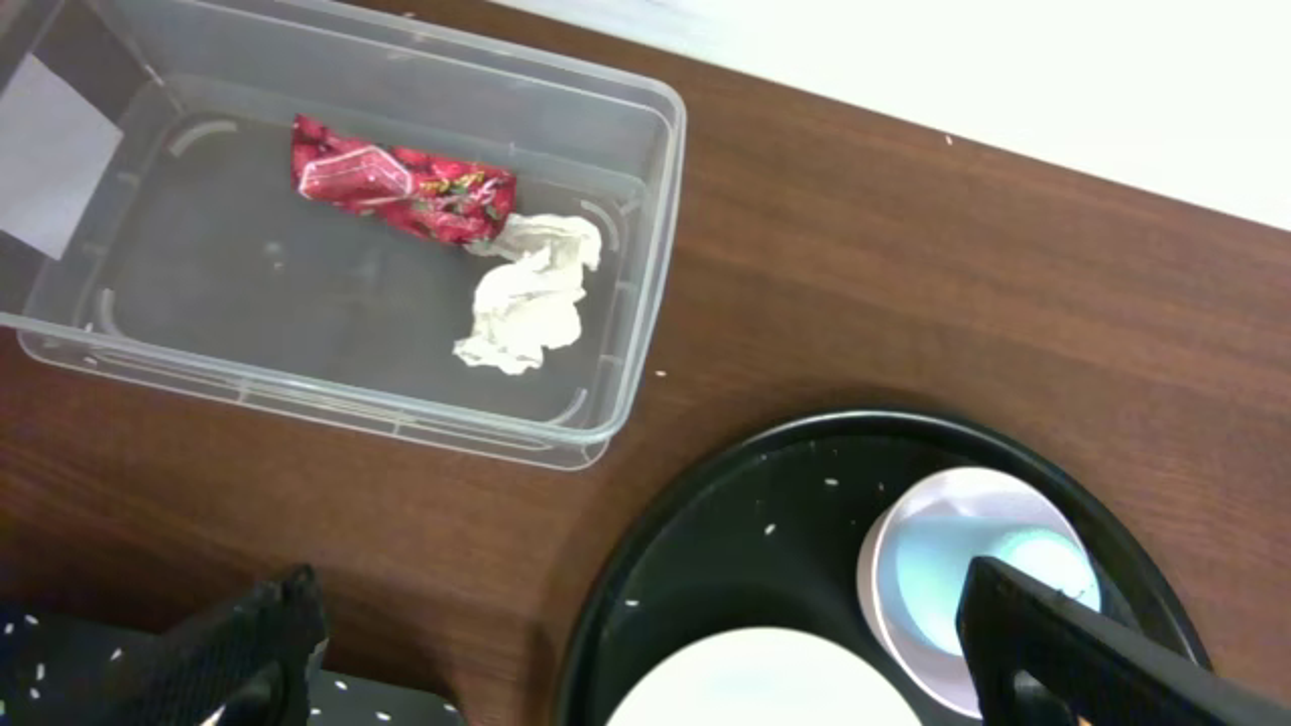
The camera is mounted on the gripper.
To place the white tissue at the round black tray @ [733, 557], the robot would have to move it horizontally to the right in the image.
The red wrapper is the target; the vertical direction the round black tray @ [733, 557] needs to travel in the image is up.
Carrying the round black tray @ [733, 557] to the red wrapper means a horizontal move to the left in the frame.
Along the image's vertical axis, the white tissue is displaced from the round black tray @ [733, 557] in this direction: up.
